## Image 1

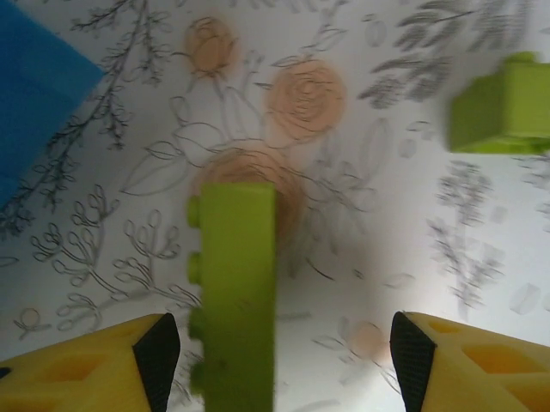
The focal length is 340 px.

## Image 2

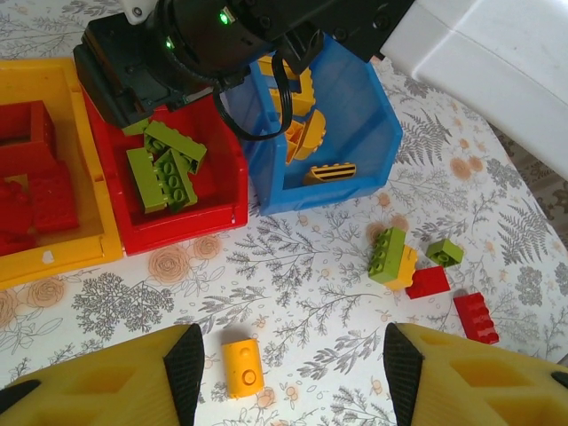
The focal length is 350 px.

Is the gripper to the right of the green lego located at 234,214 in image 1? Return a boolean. true
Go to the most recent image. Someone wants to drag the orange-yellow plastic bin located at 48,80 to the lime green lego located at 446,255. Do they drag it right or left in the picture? right
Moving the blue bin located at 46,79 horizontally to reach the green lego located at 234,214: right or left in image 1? right
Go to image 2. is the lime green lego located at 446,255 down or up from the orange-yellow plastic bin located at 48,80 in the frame down
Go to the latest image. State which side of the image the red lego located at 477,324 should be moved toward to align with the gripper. left
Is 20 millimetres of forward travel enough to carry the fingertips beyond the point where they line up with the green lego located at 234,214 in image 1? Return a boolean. true
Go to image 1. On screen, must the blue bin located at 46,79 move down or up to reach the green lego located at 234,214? down
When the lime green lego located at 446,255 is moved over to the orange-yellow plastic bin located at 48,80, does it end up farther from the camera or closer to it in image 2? closer
